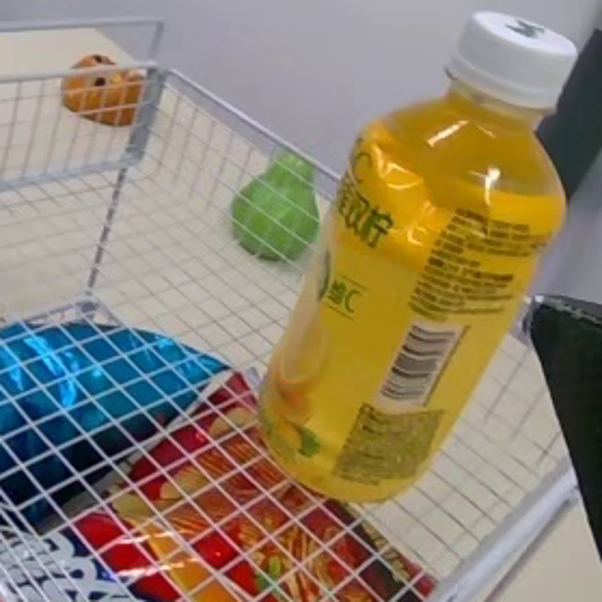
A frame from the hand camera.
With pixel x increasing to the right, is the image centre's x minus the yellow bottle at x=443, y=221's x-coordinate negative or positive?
Negative.

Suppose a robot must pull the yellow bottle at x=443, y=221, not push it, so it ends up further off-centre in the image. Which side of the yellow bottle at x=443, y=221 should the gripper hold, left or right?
Right.

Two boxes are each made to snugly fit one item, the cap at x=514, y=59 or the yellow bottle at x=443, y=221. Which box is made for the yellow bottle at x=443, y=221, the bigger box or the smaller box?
The bigger box.

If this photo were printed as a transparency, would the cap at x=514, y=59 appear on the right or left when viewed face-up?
Right.

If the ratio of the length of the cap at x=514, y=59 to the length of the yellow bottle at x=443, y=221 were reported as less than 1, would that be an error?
No.

